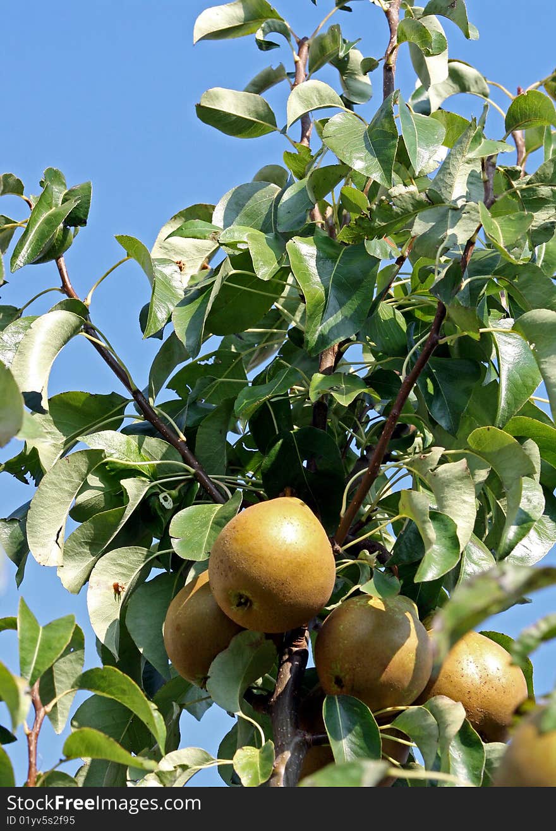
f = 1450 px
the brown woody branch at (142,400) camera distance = 86.6 centimeters
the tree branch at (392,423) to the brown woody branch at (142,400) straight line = 18.6 centimeters
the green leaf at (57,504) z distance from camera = 84.1 centimeters
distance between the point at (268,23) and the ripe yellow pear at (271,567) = 46.8 centimeters
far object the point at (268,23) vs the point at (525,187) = the point at (268,23)
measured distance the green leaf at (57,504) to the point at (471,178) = 30.0 centimeters
